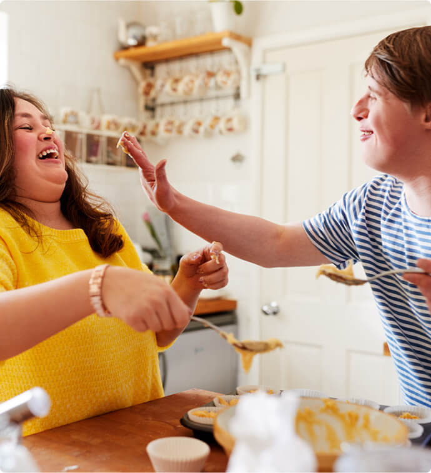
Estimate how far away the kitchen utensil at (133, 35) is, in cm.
354.5
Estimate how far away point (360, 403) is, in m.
1.130
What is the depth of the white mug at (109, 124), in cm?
338.1
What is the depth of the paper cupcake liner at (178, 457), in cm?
84.2
